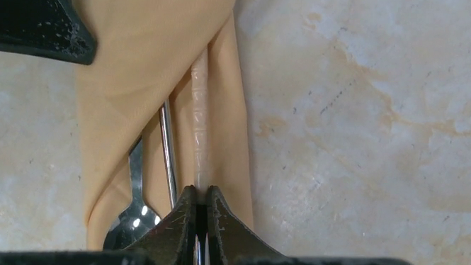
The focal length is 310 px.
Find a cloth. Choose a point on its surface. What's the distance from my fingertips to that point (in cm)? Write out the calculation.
Where the fingertips would meet: at (204, 193), depth ≈ 14.9 cm
Cloth: at (153, 19), depth ≈ 14.5 cm
Ahead = object depth - fingertip depth = 14.5 - 14.9 = -0.4 cm
Right of the fingertips ≈ -2.4 cm
Down from the fingertips ≈ -8.3 cm
Distance = sqrt(ahead^2 + right^2 + down^2) = sqrt((-0.4)^2 + (-2.4)^2 + (-8.3)^2) = 8.6 cm
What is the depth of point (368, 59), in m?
0.155
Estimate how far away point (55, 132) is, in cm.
17.4
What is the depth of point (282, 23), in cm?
15.6
